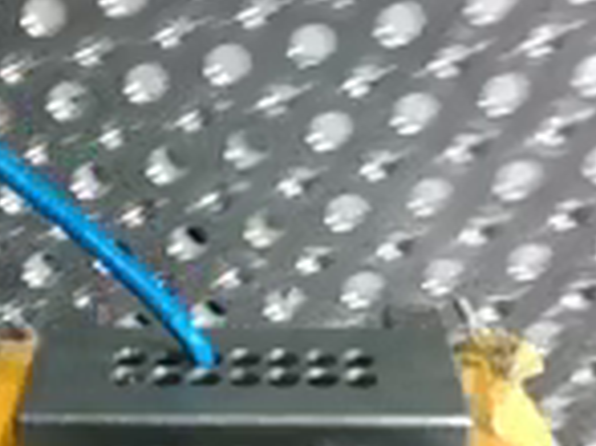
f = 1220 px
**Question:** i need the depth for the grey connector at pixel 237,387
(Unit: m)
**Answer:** About 0.115 metres.

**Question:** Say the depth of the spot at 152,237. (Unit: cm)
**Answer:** About 30.1 centimetres.

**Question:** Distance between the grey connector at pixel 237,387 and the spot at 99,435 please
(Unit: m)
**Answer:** About 0.014 metres.

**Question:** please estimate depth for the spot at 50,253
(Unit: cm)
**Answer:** About 30.6 centimetres.

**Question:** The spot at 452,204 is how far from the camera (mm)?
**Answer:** About 288 millimetres.

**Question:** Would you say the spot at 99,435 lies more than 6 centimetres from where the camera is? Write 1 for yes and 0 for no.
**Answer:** 1

